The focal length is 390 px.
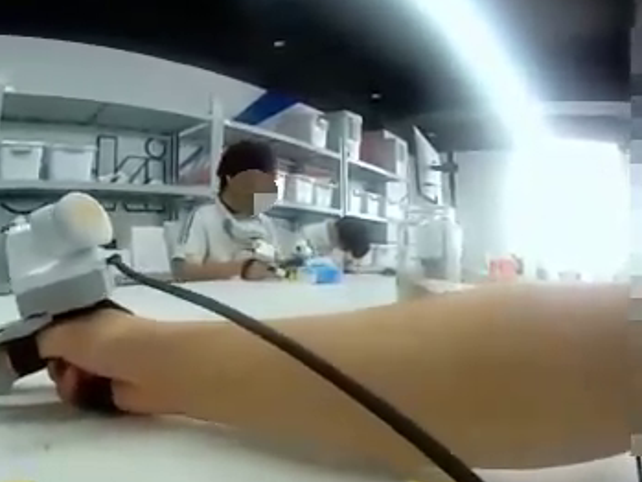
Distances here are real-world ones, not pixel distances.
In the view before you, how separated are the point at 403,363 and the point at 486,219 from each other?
217.32 inches

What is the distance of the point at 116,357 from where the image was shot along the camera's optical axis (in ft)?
0.68

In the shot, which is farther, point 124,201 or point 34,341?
point 124,201

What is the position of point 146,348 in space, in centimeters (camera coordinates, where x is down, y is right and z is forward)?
(6.3, -10.4, 21.0)

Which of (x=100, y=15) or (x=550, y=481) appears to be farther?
(x=100, y=15)

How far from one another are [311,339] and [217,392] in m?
0.06

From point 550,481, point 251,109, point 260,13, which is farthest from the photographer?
point 251,109

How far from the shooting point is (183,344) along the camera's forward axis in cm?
21.3

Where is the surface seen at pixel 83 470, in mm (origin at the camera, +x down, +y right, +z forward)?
(129, -133, 163)

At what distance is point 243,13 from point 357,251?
212.5cm

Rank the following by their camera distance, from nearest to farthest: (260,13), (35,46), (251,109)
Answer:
(35,46) < (260,13) < (251,109)

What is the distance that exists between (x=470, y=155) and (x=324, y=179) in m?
2.50

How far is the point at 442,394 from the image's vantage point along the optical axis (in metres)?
0.18

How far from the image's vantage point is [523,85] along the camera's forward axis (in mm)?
4035

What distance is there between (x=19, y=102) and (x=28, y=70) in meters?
0.59

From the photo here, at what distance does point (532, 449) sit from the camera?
0.534 feet

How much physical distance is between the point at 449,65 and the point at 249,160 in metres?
3.33

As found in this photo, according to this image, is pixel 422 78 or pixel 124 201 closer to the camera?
pixel 124 201

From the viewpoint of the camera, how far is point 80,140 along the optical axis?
8.196 ft

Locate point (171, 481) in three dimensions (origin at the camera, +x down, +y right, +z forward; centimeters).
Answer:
(13.0, -7.8, 17.1)

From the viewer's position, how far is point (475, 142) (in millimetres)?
5543

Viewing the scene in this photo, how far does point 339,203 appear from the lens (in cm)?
449.6

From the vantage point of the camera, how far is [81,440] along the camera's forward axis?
7.70 inches
